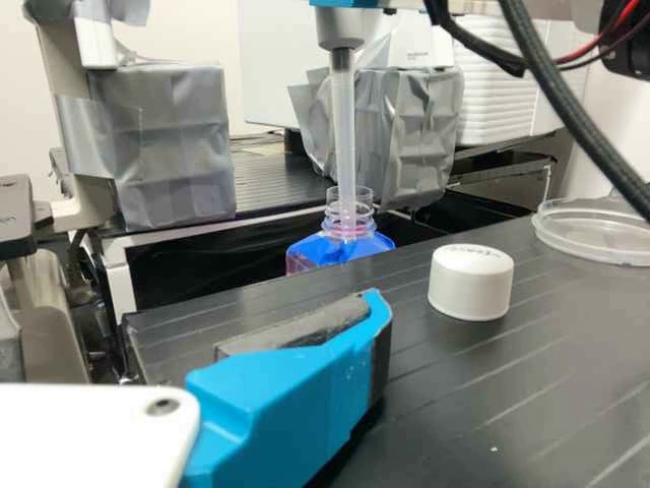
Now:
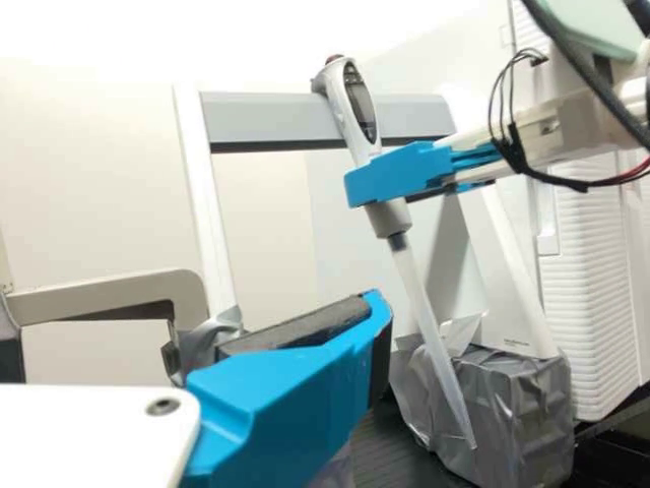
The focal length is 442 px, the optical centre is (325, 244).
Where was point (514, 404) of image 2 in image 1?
[399, 102]
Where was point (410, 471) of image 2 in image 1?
[302, 186]
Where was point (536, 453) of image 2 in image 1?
[413, 160]
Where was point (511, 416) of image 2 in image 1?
[394, 114]
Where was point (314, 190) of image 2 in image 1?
out of view
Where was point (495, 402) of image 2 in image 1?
[383, 104]
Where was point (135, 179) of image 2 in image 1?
out of view
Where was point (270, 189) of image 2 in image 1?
out of view
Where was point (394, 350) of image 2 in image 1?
[305, 85]
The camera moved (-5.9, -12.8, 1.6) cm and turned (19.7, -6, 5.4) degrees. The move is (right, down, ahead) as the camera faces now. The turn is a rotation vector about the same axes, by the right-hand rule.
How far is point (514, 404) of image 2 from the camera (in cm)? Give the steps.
Match in image 1: (399, 102)
Lens distortion: small
Without the rotation = (399, 102) rotated by (-19.7, 6, -5.4) degrees = (437, 249)
Parallax in y = 249 - 404 = -155 px
Pixels from centre = 249 - 244 = 5 px
Depth = (focal length · move down - pixels from centre · move ahead) / parallax = (442 · (-12.8) - 5 · 1.6) / (-155) = (-5657.6 - 8) / (-155) = -5665.6 / (-155) = 36.6 cm
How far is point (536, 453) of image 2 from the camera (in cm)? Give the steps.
Match in image 1: (413, 160)
Lens distortion: small
Without the rotation = (413, 160) rotated by (-19.7, 6, -5.4) degrees = (460, 303)
Parallax in y = 303 - 453 = -150 px
Pixels from centre = 303 - 244 = 59 px
Depth = (focal length · move down - pixels from centre · move ahead) / parallax = (442 · (-12.8) - 59 · 1.6) / (-150) = (-5657.6 - 94.4) / (-150) = -5752 / (-150) = 38.3 cm
